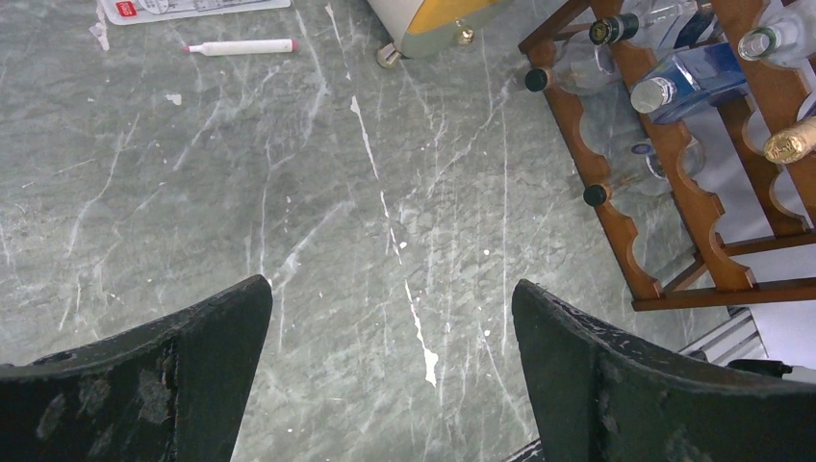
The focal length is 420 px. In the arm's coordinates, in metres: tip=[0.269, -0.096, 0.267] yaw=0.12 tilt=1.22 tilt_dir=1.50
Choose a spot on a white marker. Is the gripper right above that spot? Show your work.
White marker: at (284, 45)
Going straight down, the gripper lands at: (265, 324)
Offset right in the image ≈ -0.014 m, after correcting for the viewing angle (in raw pixels, the point is right of the landing spot)
Offset up in the image ≈ 0.284 m
Image right, in the arm's axes = (cos(yaw), sin(yaw)) = (cos(0.12), sin(0.12)) = (0.993, 0.120)
Image up, in the arm's axes = (-sin(yaw), cos(yaw)) = (-0.120, 0.993)
Move = offset right × image right + offset up × image up = -0.014 × (0.993, 0.120) + 0.284 × (-0.120, 0.993) = (-0.048, 0.280) m
Goal = tip + move = (0.269, -0.096) + (-0.048, 0.280) = (0.221, 0.184) m
Distance to move = √((-0.048)² + 0.280²) = 0.284 m
Lined up (within 0.02 m)? 0.284 ≥ 0.02, so no
